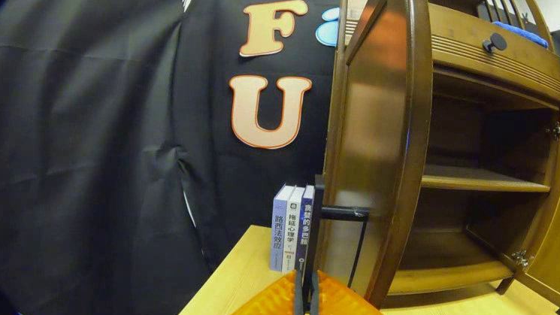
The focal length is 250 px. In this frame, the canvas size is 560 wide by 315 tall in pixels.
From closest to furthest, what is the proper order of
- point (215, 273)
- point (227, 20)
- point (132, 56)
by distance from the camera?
point (215, 273) < point (132, 56) < point (227, 20)

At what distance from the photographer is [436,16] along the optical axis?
287mm

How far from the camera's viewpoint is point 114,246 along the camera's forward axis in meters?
0.666

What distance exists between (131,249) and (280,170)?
69.9 cm

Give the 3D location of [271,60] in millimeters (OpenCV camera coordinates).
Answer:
(-41, -429, 874)

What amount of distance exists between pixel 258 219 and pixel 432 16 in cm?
98.8

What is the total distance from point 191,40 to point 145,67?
263mm

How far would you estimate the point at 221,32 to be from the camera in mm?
890

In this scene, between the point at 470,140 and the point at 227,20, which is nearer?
the point at 470,140

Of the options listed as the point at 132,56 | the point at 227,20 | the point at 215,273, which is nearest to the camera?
the point at 215,273

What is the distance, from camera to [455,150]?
2.065 ft

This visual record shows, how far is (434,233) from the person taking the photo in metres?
0.673

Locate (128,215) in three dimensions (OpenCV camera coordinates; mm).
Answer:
(-560, 238, 732)

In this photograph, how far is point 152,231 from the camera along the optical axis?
81.3 cm

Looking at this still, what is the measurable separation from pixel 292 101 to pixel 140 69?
0.605 m

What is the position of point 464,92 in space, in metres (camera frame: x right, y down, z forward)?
(0.458, -0.185, 0.452)

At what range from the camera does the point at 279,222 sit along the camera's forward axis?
0.613 meters

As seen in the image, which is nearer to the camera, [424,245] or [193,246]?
[424,245]

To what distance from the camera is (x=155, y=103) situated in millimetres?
819

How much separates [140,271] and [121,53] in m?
0.915

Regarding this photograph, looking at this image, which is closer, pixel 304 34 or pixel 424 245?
pixel 424 245

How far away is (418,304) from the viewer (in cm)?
40.9

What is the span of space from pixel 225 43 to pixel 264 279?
980 millimetres
